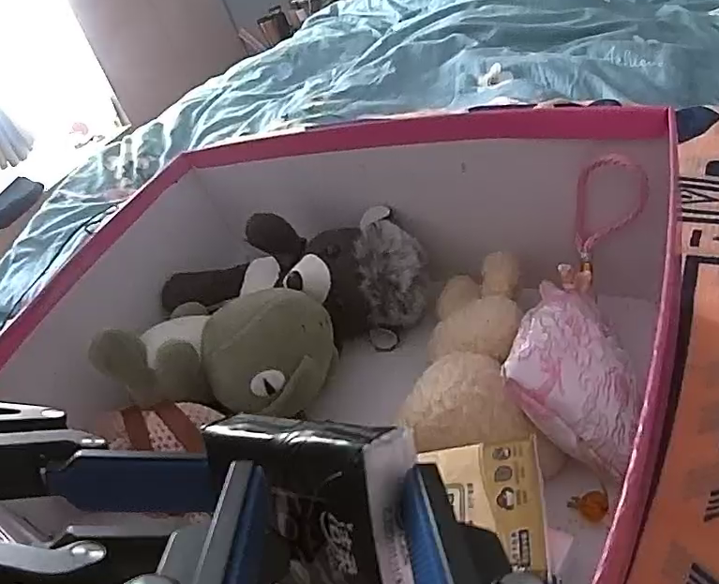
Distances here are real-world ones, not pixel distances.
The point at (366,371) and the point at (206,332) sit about 8 cm from each other.
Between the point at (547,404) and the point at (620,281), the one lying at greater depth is the point at (620,281).
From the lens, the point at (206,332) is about 27 cm away.
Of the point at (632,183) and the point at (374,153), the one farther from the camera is the point at (374,153).
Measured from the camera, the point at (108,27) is 221 cm away.
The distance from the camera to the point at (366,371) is 30 cm.
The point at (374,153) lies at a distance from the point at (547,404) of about 16 cm.
